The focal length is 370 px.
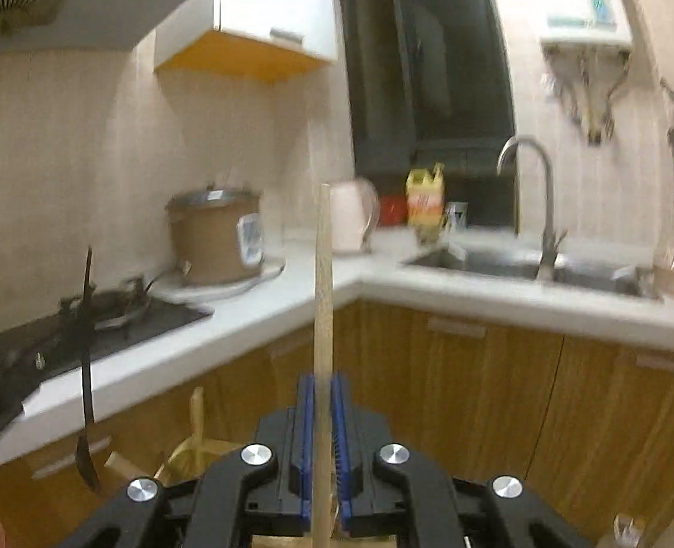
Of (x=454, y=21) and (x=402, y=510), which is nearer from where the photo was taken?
(x=402, y=510)

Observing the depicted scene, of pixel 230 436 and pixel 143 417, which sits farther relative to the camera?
pixel 230 436

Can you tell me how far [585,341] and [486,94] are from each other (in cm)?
98.7

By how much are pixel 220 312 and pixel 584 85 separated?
4.165ft

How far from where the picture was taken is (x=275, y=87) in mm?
1339

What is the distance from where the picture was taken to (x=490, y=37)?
42.90 inches

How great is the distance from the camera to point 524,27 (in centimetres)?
95.2

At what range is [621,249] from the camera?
0.946m

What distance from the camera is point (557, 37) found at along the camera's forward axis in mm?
802

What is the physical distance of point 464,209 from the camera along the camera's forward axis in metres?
1.335

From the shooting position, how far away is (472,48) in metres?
1.151

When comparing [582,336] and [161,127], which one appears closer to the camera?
[582,336]

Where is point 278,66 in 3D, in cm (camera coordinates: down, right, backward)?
(-74.7, -20.2, -114.7)

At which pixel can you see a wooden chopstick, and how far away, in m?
(323, 385), 0.113 m

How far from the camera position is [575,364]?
2.084 ft

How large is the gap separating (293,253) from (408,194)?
528 millimetres

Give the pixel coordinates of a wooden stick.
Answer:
(198, 421)

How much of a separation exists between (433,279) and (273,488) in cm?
82.5

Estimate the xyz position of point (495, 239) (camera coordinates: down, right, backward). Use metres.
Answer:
(-0.132, 0.577, -1.242)
